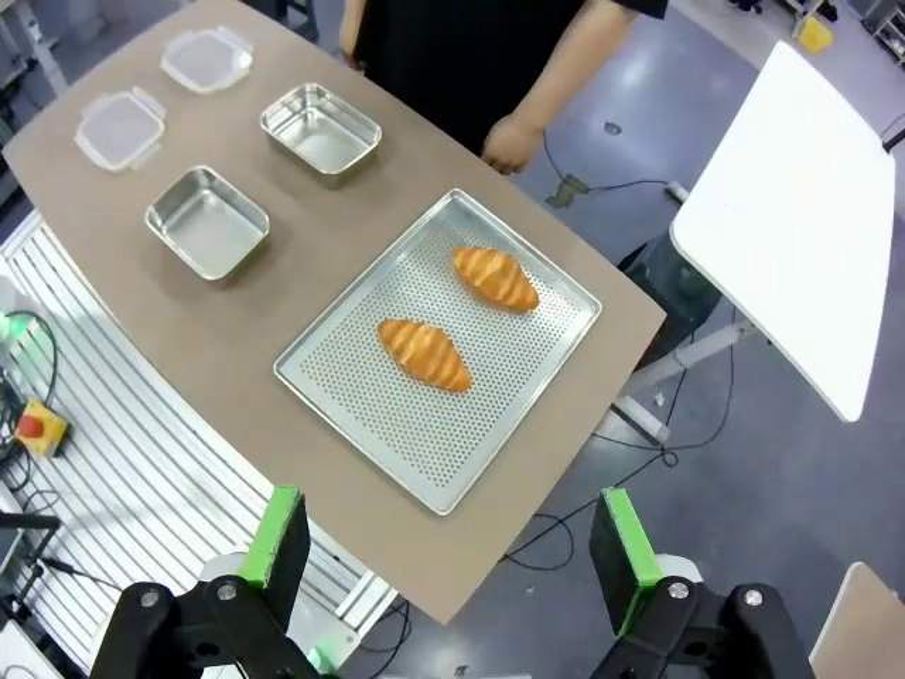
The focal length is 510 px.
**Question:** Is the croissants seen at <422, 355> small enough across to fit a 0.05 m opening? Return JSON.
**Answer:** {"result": false}

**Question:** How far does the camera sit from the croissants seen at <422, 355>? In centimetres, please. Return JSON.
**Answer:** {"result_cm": 66.8}

